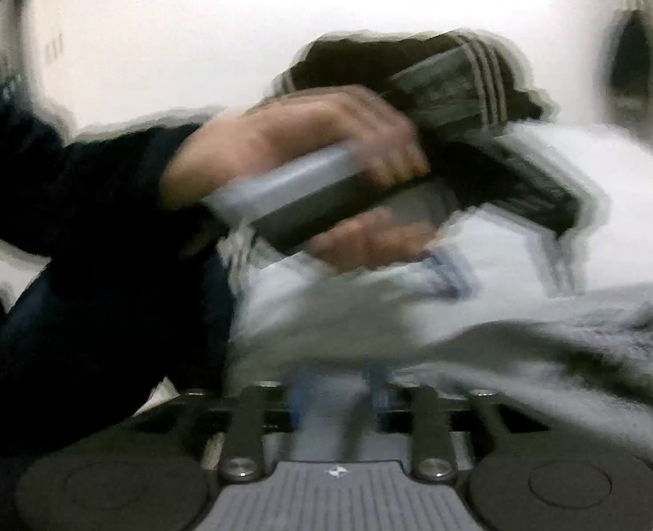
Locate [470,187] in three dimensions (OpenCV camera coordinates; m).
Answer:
(0.065, -0.036, 0.137)

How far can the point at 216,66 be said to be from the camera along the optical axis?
1147 mm

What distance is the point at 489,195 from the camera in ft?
0.436

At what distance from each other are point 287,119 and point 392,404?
12.3 cm

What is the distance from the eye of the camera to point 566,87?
5.387ft

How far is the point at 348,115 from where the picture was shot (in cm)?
13.5

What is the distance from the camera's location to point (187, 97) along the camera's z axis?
1179 mm

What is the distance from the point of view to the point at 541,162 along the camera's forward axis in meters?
0.114

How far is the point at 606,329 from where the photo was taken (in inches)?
5.04

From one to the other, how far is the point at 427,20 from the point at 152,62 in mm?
1256

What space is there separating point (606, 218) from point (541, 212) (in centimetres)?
22.1

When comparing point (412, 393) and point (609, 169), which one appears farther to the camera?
point (609, 169)

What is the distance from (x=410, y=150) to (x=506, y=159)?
43mm

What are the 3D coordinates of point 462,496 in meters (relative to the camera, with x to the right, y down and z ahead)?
(0.024, 0.041, 0.045)

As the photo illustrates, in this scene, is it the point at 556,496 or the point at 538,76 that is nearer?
the point at 556,496

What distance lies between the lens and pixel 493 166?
0.124 m
